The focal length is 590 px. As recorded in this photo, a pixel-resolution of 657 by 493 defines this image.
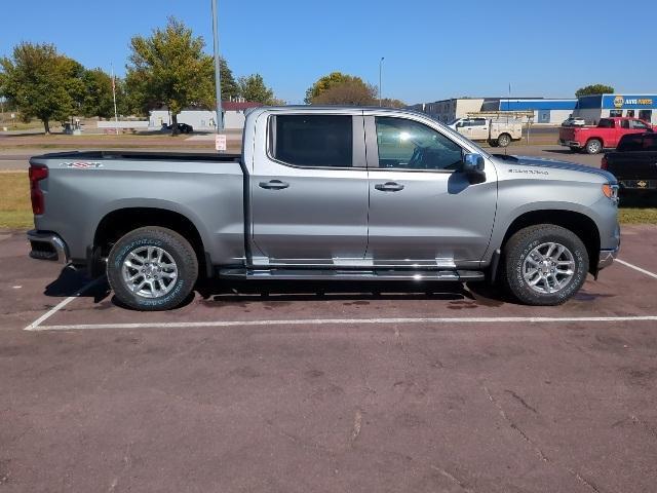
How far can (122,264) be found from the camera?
5.67 metres

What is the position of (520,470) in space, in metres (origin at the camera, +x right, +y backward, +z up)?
(1.03, -3.15, -1.20)

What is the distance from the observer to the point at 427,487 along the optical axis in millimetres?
3025

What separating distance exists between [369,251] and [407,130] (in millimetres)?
1216

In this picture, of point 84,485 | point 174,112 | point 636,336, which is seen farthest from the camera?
point 174,112

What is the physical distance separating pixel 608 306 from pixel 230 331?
3813mm

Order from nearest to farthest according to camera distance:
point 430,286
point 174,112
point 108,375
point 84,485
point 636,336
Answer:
point 84,485
point 108,375
point 636,336
point 430,286
point 174,112

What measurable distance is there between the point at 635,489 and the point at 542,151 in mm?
32461

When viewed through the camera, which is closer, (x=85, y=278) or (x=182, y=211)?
(x=182, y=211)

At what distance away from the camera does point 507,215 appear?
568cm

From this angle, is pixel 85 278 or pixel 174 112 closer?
pixel 85 278

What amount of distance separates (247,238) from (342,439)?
8.56 ft

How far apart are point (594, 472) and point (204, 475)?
2.06 m

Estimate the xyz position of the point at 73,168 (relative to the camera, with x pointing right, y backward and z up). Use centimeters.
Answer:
(-236, -546, 72)

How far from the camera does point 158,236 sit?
5641mm

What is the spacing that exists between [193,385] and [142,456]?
36.0 inches

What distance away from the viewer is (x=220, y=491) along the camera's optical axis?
117 inches

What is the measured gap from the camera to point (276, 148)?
222 inches

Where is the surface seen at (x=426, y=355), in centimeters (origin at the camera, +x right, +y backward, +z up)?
(78, -471, -87)

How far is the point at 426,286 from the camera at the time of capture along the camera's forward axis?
6719mm

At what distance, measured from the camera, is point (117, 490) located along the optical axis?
2.97 m

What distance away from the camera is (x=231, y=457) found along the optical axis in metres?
3.27

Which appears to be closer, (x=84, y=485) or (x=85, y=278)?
(x=84, y=485)
